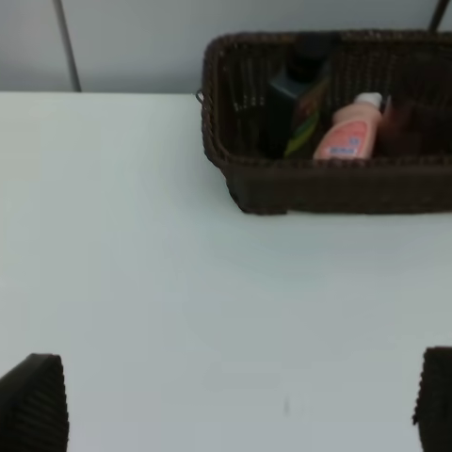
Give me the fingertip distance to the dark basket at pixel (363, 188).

0.407 m from the fingertips.

